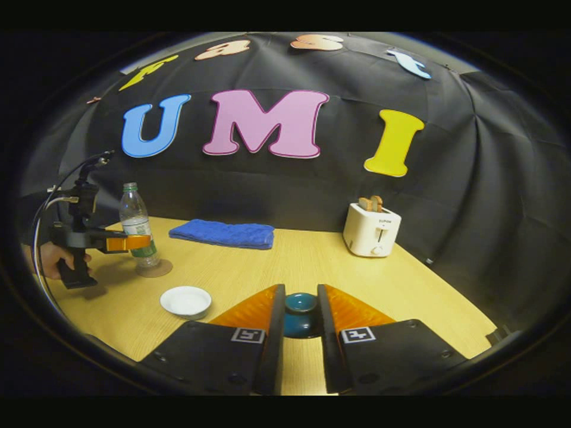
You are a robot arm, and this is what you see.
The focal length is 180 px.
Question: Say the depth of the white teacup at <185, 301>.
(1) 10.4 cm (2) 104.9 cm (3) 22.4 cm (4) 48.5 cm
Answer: (3) 22.4 cm

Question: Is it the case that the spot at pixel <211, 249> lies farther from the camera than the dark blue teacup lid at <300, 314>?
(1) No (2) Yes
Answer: (2) Yes

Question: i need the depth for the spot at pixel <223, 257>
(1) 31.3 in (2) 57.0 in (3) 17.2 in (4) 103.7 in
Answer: (3) 17.2 in

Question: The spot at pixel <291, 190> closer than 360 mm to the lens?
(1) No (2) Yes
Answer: (1) No

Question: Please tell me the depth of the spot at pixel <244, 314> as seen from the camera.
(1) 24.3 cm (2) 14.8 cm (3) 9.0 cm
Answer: (3) 9.0 cm

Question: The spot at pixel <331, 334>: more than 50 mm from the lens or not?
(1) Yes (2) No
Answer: (1) Yes

